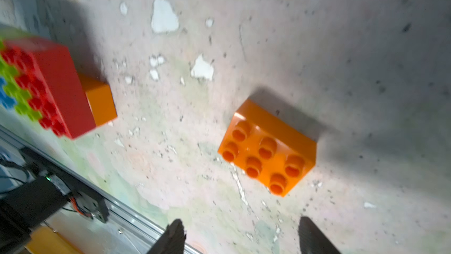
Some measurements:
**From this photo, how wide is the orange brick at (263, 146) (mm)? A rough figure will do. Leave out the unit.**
45

